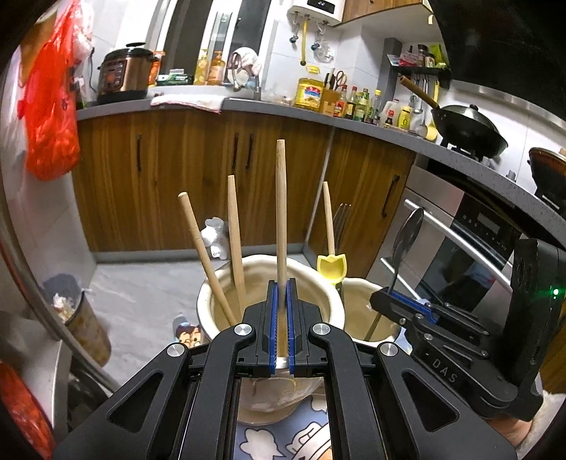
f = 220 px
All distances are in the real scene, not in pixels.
What is the direct line distance between the spot at column 288, row 165 and the spot at column 269, row 233?
=> approximately 37.0 cm
Along the viewing direction, how far away is the spot at column 293, row 397?
=> approximately 11.2 cm
I want to know how far the spot at column 270, row 118 is from the camera.
=> approximately 81.3 cm
What's the camera's distance to the spot at column 288, row 165?
=> approximately 95.8 cm
How far into the scene is the spot at column 256, row 112, counting from the camera?
=> approximately 78.0 cm
Looking at this photo, what's the depth of the spot at column 109, row 203?
=> approximately 73.5 cm
Camera-to-spot at column 342, row 135 range?
=> approximately 86.6 cm
From where this photo was taken, how far away is the spot at column 269, row 233?
=> approximately 113.4 cm
